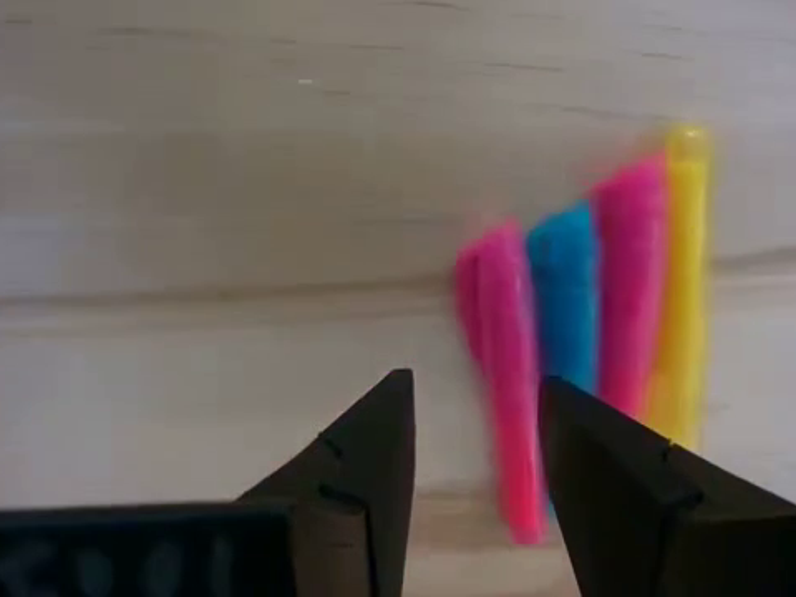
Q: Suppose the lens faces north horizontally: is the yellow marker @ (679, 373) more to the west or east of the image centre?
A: east
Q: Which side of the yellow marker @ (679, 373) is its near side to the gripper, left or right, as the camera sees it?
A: left
